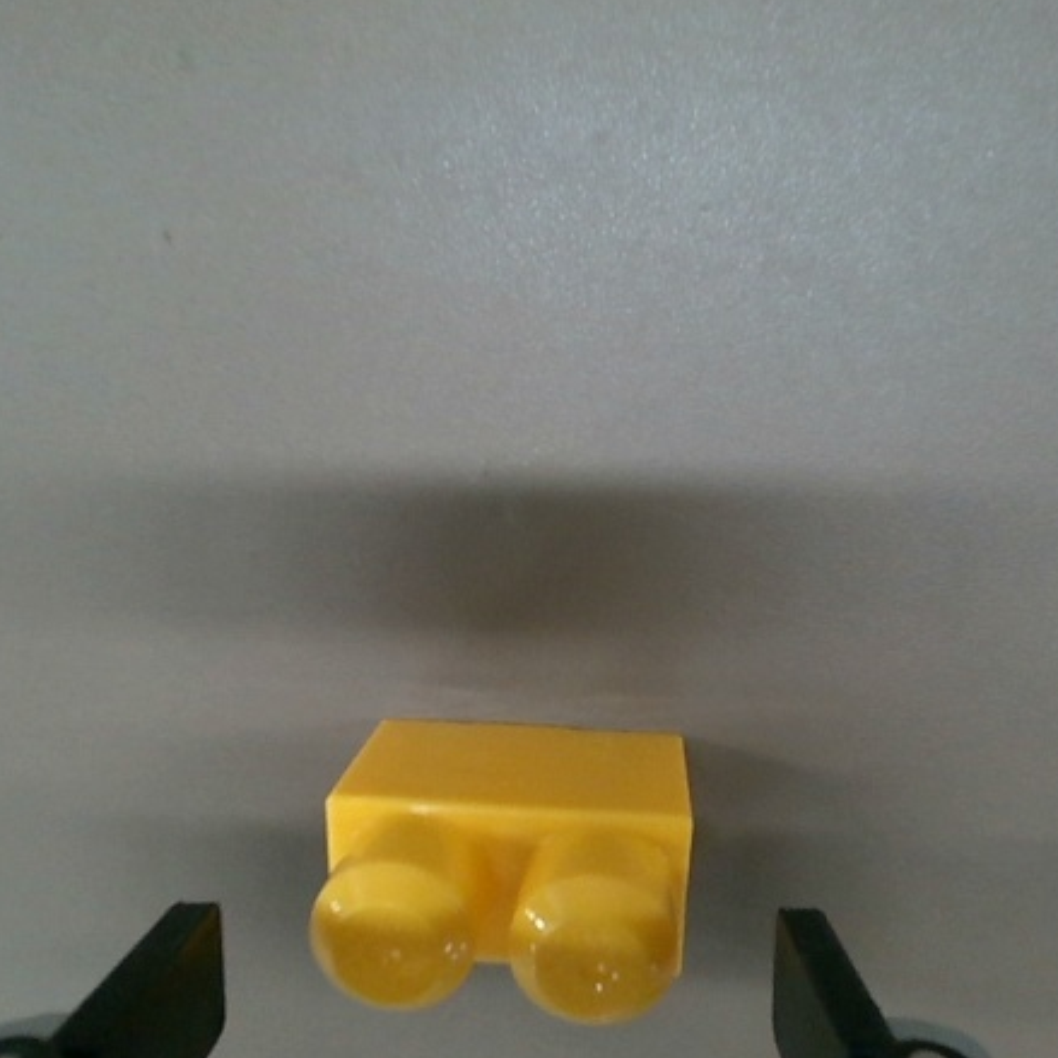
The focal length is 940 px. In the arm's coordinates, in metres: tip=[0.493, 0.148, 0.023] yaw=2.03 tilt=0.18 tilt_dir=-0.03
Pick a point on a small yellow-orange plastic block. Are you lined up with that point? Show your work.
Small yellow-orange plastic block: pixel (524, 847)
Going straight down, the gripper lands at: (503, 927)
Offset right in the image ≈ 0.005 m
Offset up in the image ≈ 0.019 m
Image right, in the arm's axes = (cos(yaw), sin(yaw)) = (cos(2.03), sin(2.03)) = (-0.443, 0.896)
Image up, in the arm's axes = (-sin(yaw), cos(yaw)) = (-0.896, -0.443)
Move = offset right × image right + offset up × image up = 0.005 × (-0.443, 0.896) + 0.019 × (-0.896, -0.443) = (-0.019, -0.004) m
New position = tip + move = (0.493, 0.148) + (-0.019, -0.004) = (0.474, 0.144) m
Distance to move = √((-0.019)² + (-0.004)²) = 0.019 m
Lined up (within 0.02 m)? 0.019 < 0.02, so yes
